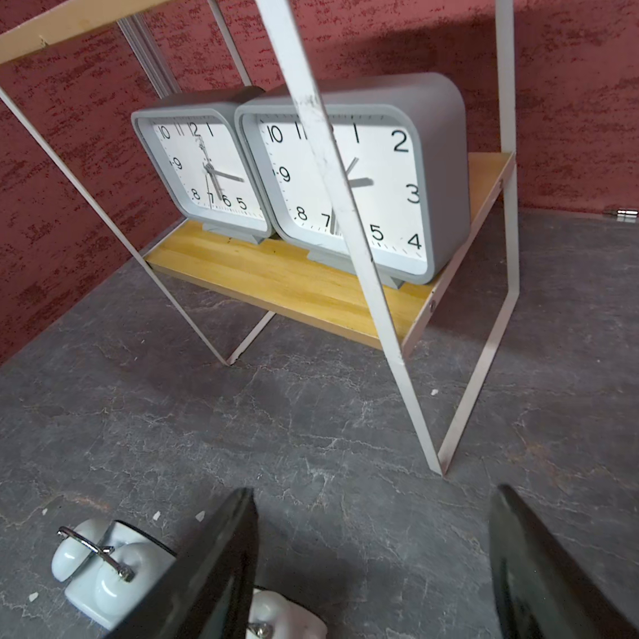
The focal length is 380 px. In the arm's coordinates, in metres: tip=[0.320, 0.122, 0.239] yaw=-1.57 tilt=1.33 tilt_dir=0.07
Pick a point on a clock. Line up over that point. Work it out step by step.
Clock: at (394, 115)
Spot straight below the gripper: below the image
Error right in the image ≈ 0.022 m
Error up in the image ≈ 0.138 m
Image right, in the arm's axes = (cos(yaw), sin(yaw)) = (cos(-1.57), sin(-1.57)) = (0.001, -1.000)
Image up, in the arm's axes = (-sin(yaw), cos(yaw)) = (1.000, 0.001)
Move = error right × image right + error up × image up = 0.022 × (0.001, -1.000) + 0.138 × (1.000, 0.001) = (0.138, -0.022) m
Goal = tip + move = (0.320, 0.122) + (0.138, -0.022) = (0.458, 0.100) m
Distance to move = √(0.138² + (-0.022)²) = 0.140 m
Lined up to begin with (within 0.02 m)? 0.140 ≥ 0.02, so no
